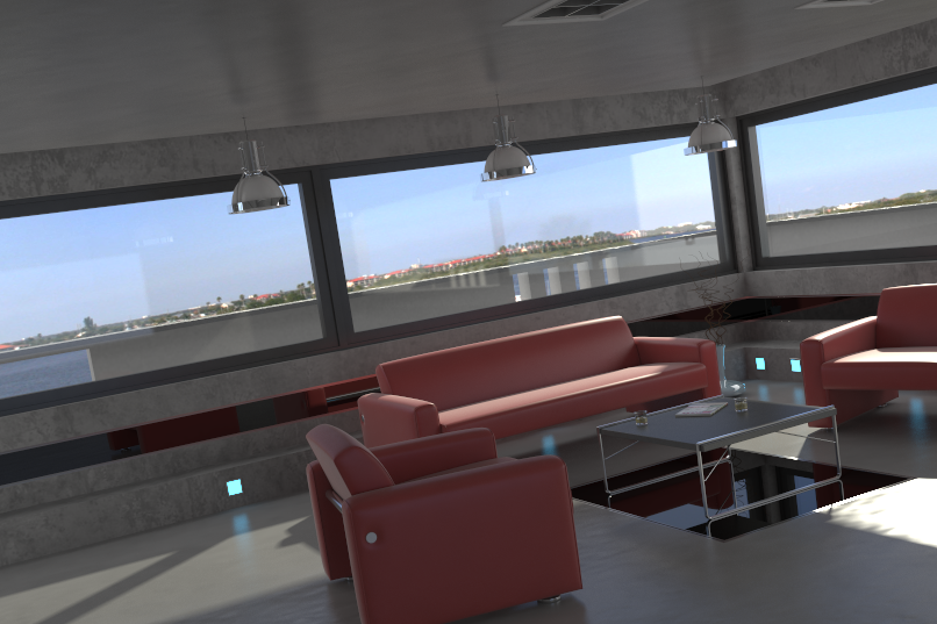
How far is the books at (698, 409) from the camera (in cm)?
649.5
